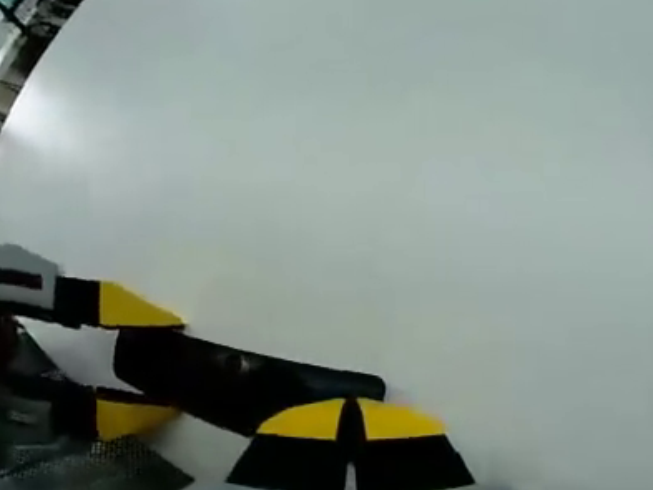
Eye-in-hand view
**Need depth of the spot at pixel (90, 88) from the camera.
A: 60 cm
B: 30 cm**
B

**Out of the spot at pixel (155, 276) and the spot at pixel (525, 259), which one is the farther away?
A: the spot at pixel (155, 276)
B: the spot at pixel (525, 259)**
A

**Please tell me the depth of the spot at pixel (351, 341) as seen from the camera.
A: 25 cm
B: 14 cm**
B

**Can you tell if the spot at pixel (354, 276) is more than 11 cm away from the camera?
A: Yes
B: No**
A

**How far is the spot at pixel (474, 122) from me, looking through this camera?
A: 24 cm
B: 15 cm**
B

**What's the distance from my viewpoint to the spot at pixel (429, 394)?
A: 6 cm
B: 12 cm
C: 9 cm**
B

